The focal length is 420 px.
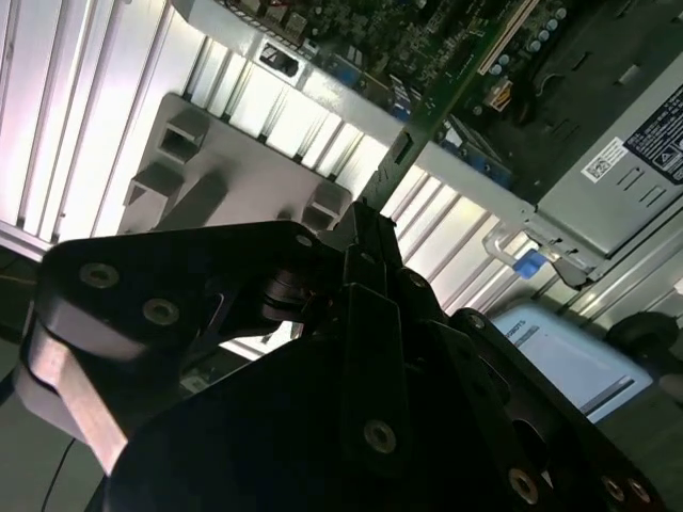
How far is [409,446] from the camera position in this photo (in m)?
0.066

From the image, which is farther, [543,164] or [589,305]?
[589,305]

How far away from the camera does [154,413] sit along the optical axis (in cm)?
6.8

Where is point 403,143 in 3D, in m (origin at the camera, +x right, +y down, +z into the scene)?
(0.026, -0.044, 0.169)

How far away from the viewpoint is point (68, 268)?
7.3cm

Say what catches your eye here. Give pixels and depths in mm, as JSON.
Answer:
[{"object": "narrow green strip", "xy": [454, 90], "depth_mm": 159}]

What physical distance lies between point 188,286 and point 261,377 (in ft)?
0.077

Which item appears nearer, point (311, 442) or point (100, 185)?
point (311, 442)

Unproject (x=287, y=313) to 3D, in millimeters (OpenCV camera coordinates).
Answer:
(-14, 16, 114)

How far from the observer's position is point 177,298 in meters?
0.078

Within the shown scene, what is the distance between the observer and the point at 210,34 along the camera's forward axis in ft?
0.710

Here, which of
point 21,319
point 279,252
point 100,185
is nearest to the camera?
point 279,252

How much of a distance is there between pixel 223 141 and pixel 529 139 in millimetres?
276

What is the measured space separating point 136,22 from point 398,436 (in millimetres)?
424

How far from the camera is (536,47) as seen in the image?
0.335m

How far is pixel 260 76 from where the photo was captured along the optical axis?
386mm

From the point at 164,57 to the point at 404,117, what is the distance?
250 mm

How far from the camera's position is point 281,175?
42.9cm
